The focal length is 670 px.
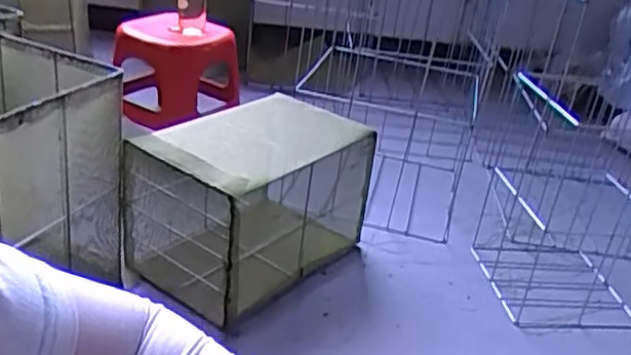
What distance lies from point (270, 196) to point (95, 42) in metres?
1.133

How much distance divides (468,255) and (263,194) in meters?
0.483

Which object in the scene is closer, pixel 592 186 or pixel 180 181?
pixel 180 181

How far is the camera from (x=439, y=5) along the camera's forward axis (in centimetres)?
236.1

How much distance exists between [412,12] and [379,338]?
1.552 meters

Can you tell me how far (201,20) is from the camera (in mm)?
1883

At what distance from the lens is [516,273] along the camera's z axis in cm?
143.3

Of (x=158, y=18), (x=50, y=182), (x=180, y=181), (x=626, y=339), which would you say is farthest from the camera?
(x=158, y=18)

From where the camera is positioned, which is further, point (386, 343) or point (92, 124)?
point (386, 343)

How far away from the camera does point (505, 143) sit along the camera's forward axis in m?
2.008

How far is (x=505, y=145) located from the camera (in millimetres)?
1971

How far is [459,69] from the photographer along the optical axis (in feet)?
6.787

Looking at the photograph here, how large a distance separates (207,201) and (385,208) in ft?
1.916

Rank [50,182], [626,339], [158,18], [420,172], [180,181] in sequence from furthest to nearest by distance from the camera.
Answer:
1. [420,172]
2. [158,18]
3. [626,339]
4. [180,181]
5. [50,182]

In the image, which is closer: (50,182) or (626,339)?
(50,182)

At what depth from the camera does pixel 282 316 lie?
4.227ft

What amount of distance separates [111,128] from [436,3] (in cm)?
151.0

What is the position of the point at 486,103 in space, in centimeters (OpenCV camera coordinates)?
(56.7, -24.6, 224.3)

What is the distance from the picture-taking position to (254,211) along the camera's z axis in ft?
5.042

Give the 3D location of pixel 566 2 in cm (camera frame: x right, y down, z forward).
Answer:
(73.4, -51.0, 198.2)

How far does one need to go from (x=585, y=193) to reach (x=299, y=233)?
31.61 inches

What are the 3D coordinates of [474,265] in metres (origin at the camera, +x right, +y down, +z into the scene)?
(0.350, 0.193, 1.482)

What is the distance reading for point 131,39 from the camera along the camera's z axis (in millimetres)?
1796
